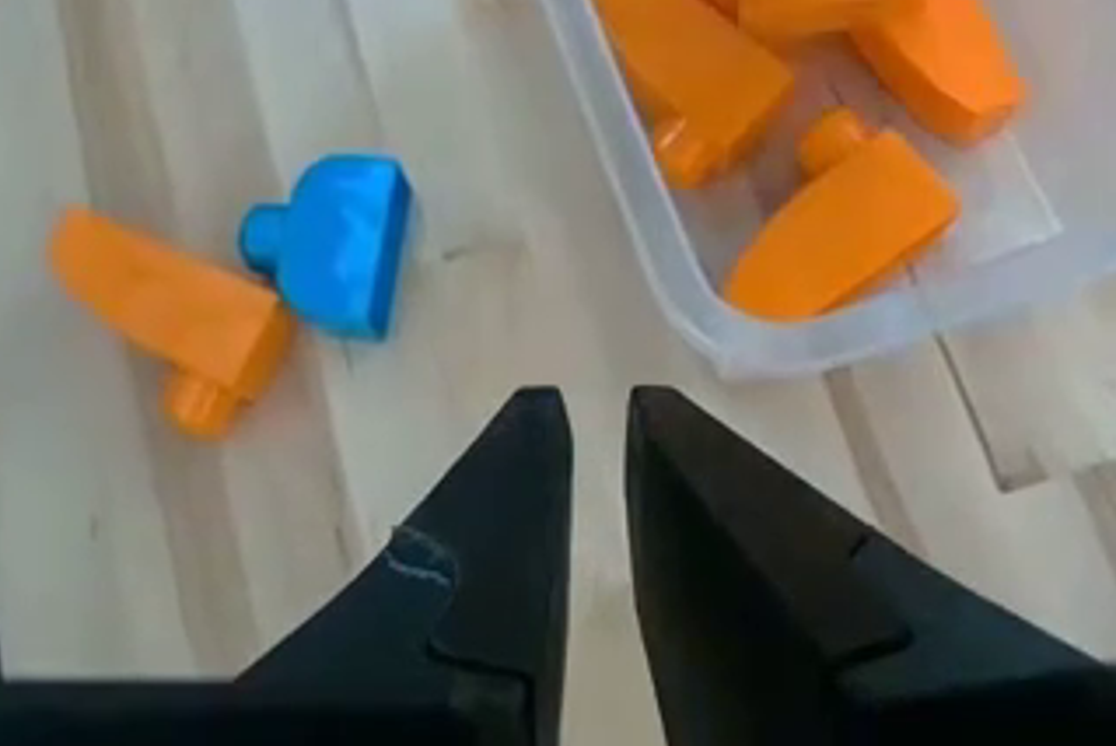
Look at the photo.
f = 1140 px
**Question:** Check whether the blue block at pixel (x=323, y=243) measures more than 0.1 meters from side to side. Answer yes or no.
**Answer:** No

